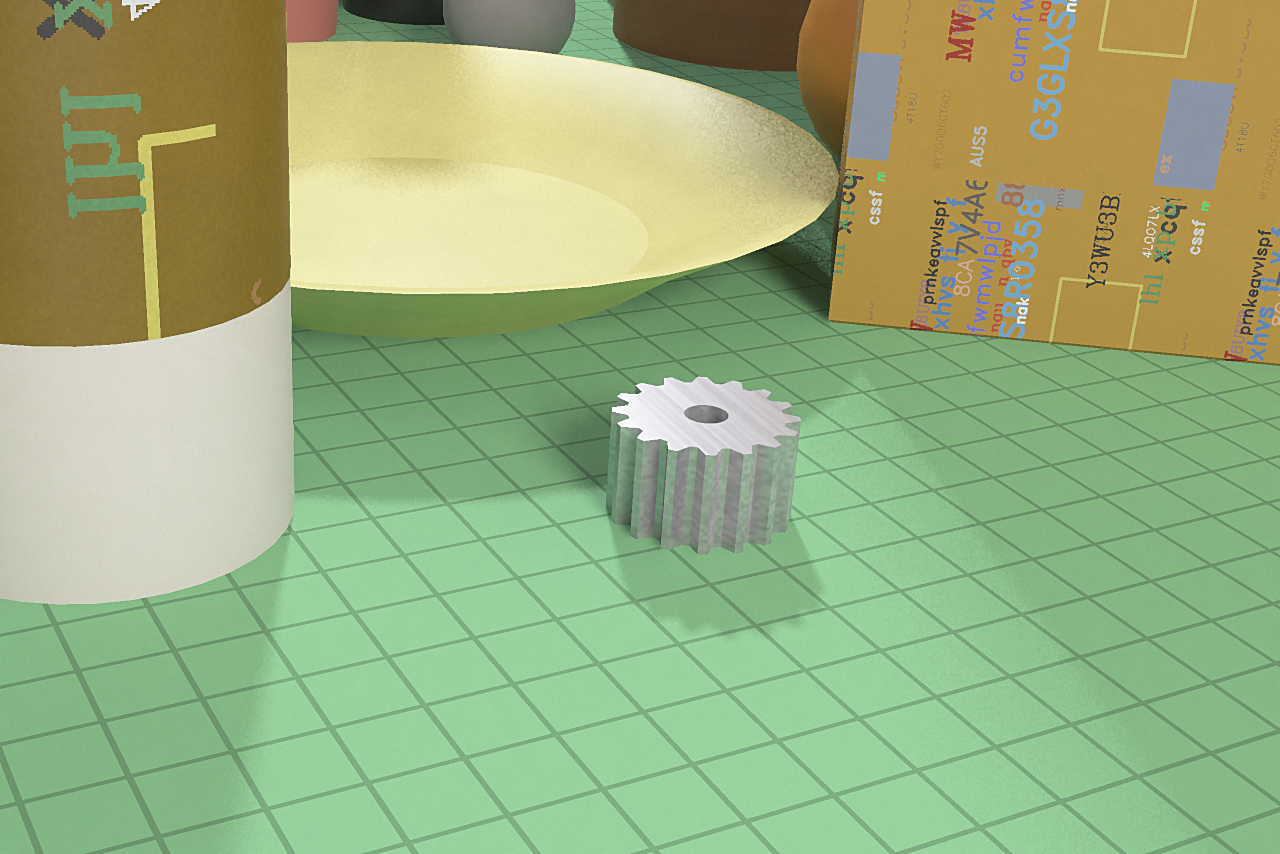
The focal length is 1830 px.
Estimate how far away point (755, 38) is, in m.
0.576
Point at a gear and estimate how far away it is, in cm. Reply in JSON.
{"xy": [702, 464], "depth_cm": 28.2}
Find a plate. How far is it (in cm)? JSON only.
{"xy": [520, 185], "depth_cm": 44.3}
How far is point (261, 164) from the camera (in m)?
0.256
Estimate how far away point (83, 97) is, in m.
0.233
